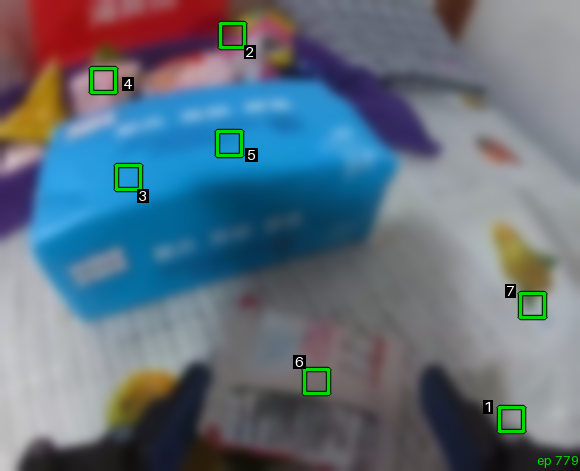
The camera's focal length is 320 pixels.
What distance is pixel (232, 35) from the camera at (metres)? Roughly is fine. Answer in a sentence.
It's roughly 0.32 m from the lens.

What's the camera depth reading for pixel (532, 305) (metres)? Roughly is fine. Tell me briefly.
Approximately 0.15 m.

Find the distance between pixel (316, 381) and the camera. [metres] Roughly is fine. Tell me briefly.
Roughly 0.10 m.

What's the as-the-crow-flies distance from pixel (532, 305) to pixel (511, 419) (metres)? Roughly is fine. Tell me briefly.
About 0.08 m apart.

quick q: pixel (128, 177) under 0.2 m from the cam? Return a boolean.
True

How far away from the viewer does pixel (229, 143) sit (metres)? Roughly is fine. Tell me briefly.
About 0.11 m.

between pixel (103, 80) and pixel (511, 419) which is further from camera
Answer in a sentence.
I think pixel (103, 80).

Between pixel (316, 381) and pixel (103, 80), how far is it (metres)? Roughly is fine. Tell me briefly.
Close to 0.22 m.

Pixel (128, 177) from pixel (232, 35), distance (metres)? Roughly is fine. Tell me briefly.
Approximately 0.30 m.

